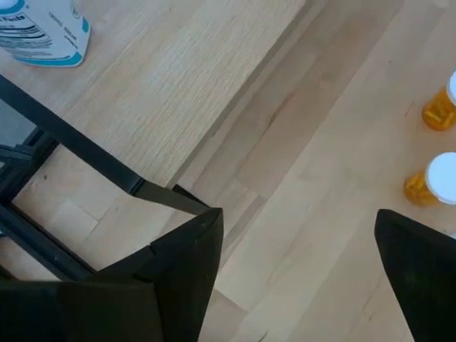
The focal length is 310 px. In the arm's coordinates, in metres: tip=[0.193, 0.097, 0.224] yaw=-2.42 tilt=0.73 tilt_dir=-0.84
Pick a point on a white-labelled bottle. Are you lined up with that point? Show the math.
White-labelled bottle: at (30, 29)
Spot straight below the gripper: (284, 273)
Offset right in the picture ≈ -0.145 m
Offset up in the picture ≈ 0.117 m
Picture right, in the arm's axes = (cos(yaw), sin(yaw)) = (cos(-2.42), sin(-2.42)) = (-0.751, -0.661)
Picture up, in the arm's axes = (-sin(yaw), cos(yaw)) = (0.661, -0.751)
Move = offset right × picture right + offset up × picture up = -0.145 × (-0.751, -0.661) + 0.117 × (0.661, -0.751) = (0.186, 0.008) m
New position = tip + move = (0.193, 0.097) + (0.186, 0.008) = (0.379, 0.105) m
Distance to move = √(0.186² + 0.008²) = 0.186 m
Lined up (within 0.02 m)? 0.186 ≥ 0.02, so no
